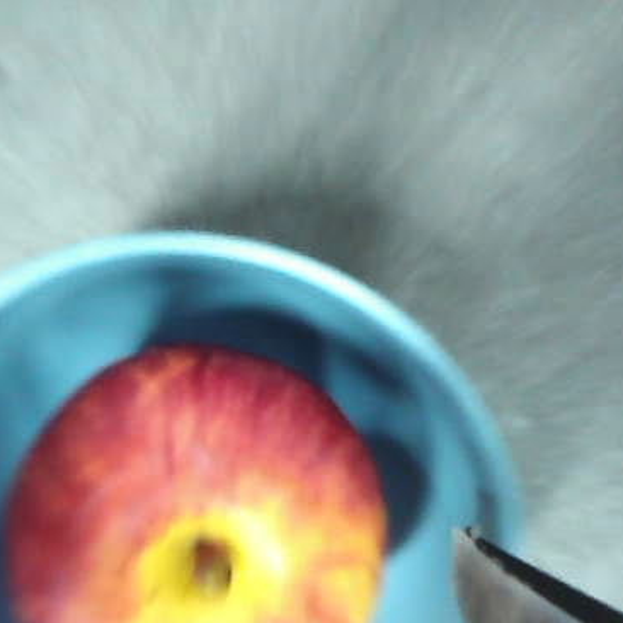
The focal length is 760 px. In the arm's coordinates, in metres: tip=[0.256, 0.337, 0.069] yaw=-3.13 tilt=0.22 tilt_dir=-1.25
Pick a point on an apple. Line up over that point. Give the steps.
Apple: pixel (198, 543)
Going straight down, the gripper lands at: (198, 552)
Offset right in the picture ≈ 0.000 m
Offset up in the picture ≈ 0.002 m
Picture right, in the arm's axes = (cos(yaw), sin(yaw)) = (cos(-3.13), sin(-3.13)) = (-1.000, -0.012)
Picture up, in the arm's axes = (-sin(yaw), cos(yaw)) = (0.012, -1.000)
Move = offset right × picture right + offset up × picture up = 0.000 × (-1.000, -0.012) + 0.002 × (0.012, -1.000) = (0.000, -0.002) m
New position = tip + move = (0.256, 0.337) + (0.000, -0.002) = (0.256, 0.335) m
Length of the move = √(0.000² + (-0.002)²) = 0.002 m
Already lined up (within 0.02 m)? 0.002 < 0.02, so yes
